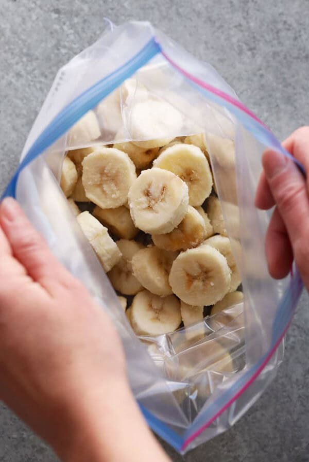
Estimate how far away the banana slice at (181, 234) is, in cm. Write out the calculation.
Edge pixels: (156, 246), (199, 213)
Actual span: about 3.0 cm
Span in pixels = sqrt((199 - 156)^2 + (246 - 213)^2) = 54 px
Focal length: about 840 px
Distance from the camera = focal length * actual span / span in pixels = 840 * 3.0 / 54 = 46.7 cm
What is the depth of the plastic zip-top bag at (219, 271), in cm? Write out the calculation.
Edge pixels: (67, 62), (271, 380)
Actual span: about 19.5 cm
Span in pixels = sqrt((271 - 67)^2 + (380 - 62)^2) = 378 px
Distance from the camera = focal length * actual span / span in pixels = 840 * 19.5 / 378 = 43.3 cm
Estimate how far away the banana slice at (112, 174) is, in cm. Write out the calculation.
Edge pixels: (108, 147), (108, 208)
Actual span: about 3.4 cm
Span in pixels = 208 - 147 = 61 px
Distance from the camera = focal length * actual span / span in pixels = 840 * 3.4 / 61 = 46.8 cm
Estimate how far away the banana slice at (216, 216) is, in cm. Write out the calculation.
Edge pixels: (212, 195), (220, 235)
Actual span: about 2.3 cm
Span in pixels = sqrt((220 - 212)^2 + (235 - 195)^2) = 41 px
Distance from the camera = focal length * actual span / span in pixels = 840 * 2.3 / 41 = 47.1 cm
